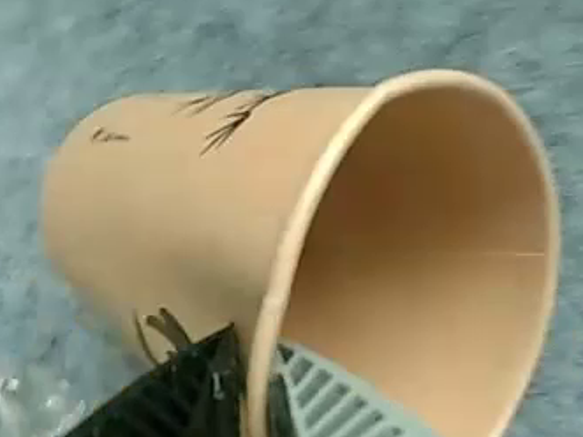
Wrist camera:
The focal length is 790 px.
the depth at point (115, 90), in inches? 7.5 inches
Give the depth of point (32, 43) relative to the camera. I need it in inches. 7.7 inches
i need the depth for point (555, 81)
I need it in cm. 15.4 centimetres
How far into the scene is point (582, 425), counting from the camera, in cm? 16.2 centimetres
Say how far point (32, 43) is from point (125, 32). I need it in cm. 2.6 centimetres
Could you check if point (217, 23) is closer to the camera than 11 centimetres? no
